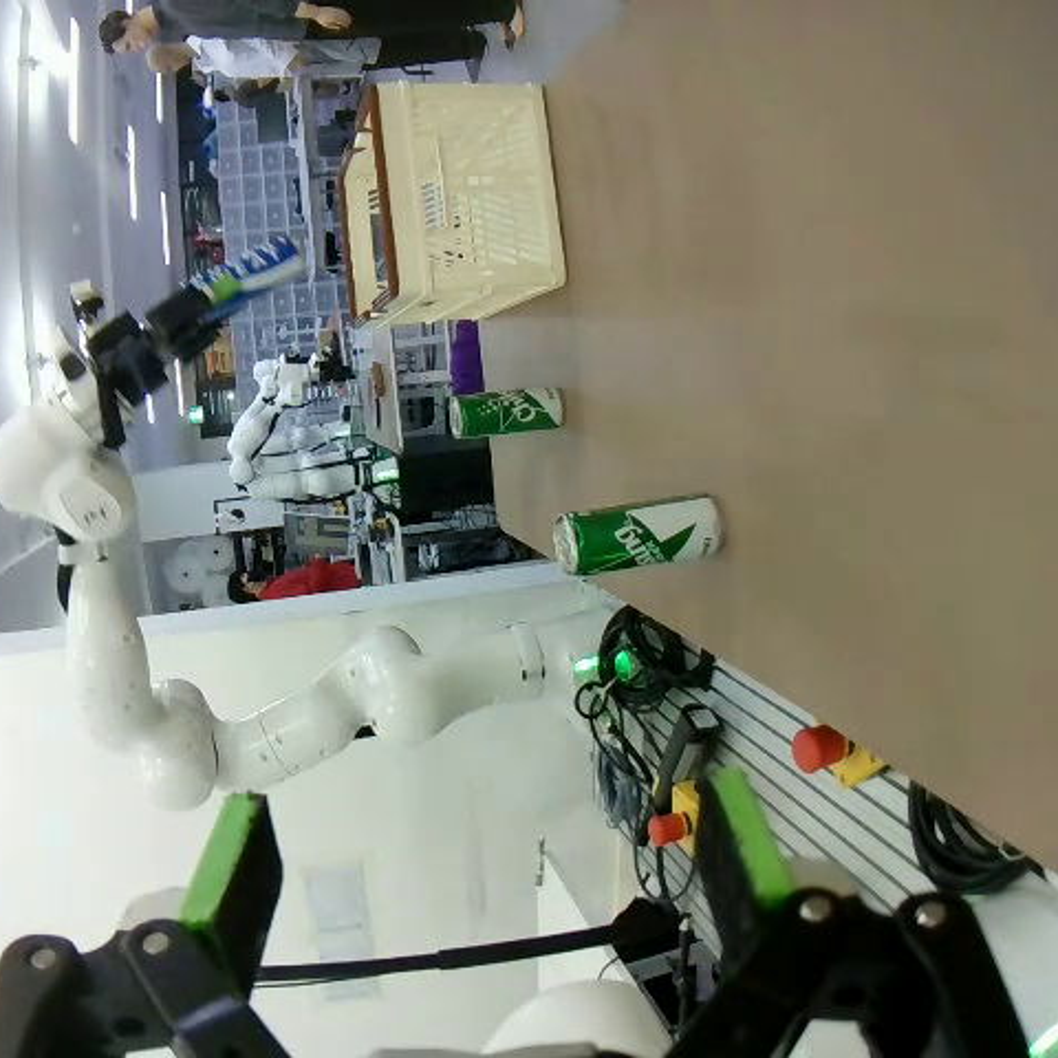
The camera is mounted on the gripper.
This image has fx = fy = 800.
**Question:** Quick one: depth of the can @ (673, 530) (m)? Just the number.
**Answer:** 0.619

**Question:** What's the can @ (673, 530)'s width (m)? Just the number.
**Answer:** 0.048

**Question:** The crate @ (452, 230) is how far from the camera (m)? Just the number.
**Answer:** 0.835

